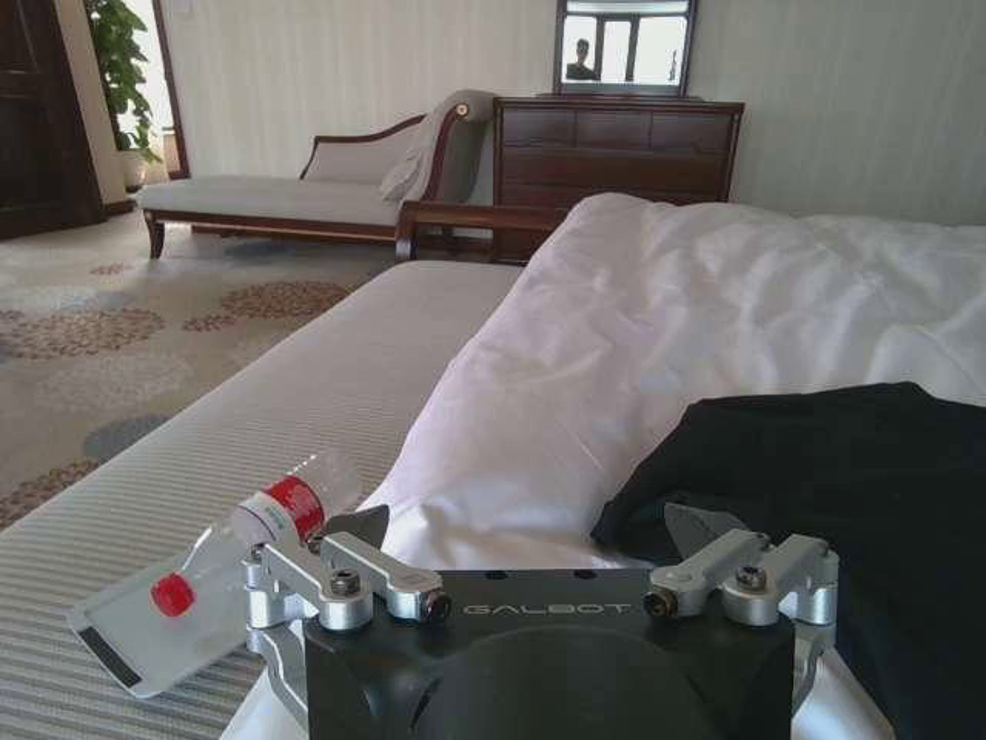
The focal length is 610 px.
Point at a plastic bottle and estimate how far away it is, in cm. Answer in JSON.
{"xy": [293, 507], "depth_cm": 55.6}
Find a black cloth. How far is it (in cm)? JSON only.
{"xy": [871, 469], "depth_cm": 41.0}
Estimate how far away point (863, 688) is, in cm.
26.7
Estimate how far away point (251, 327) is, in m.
2.44
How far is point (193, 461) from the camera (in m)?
0.74
